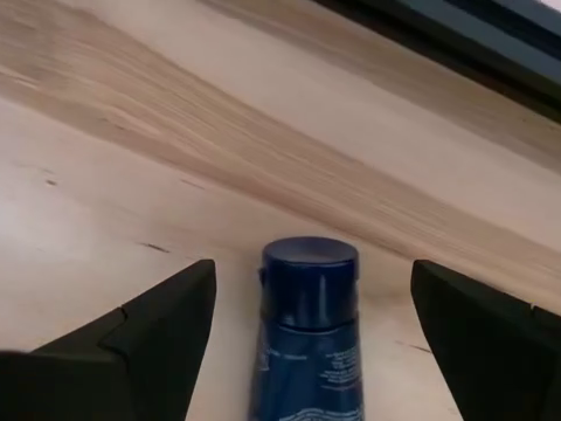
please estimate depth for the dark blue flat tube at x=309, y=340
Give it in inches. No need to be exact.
4 inches
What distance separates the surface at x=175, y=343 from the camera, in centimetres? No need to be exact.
8 centimetres
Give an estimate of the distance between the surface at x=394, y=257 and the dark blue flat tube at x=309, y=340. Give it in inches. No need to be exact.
2 inches
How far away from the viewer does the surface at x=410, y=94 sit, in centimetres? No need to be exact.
13 centimetres
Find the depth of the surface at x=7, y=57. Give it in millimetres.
114 millimetres
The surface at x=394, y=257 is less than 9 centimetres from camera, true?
Nope
